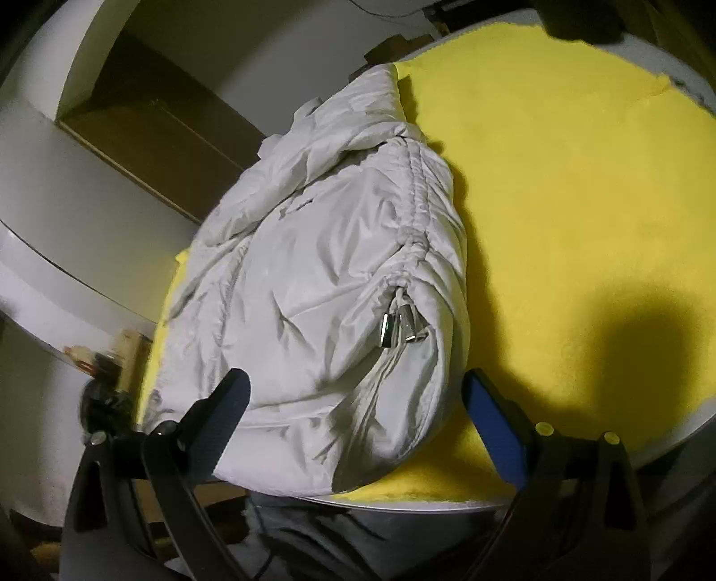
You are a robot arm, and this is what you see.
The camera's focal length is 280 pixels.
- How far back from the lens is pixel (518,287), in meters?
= 0.137
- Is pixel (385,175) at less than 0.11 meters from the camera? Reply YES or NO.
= NO
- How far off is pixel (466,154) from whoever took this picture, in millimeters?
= 208
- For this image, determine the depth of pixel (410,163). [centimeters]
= 18.8
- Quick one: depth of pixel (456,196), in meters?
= 0.196
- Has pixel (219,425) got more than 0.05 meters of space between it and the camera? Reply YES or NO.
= YES
